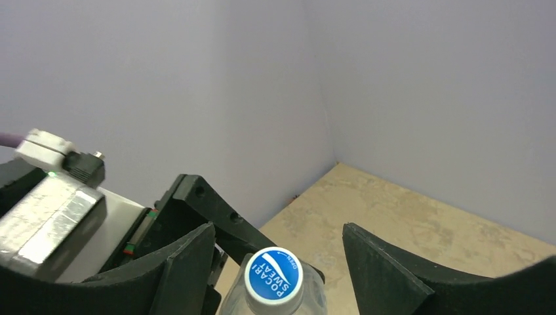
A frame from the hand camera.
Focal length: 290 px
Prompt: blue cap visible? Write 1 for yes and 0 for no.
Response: 1

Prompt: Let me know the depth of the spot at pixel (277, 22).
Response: 0.751 metres or so.

